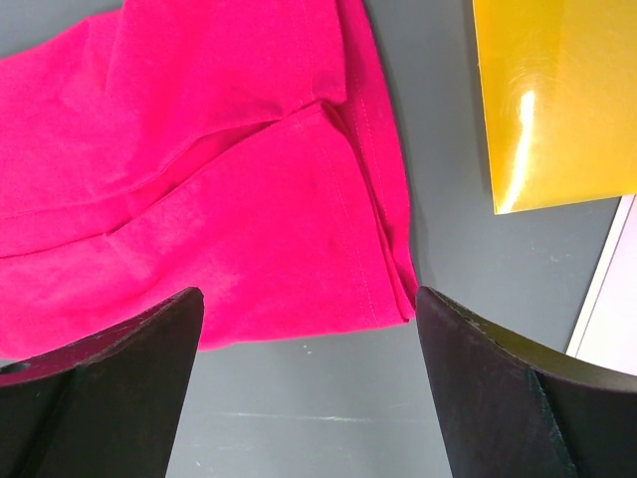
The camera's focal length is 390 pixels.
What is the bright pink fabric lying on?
A grey surface
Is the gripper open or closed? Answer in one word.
Open
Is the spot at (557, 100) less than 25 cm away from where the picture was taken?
Yes
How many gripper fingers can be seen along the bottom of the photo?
There are two gripper fingers.
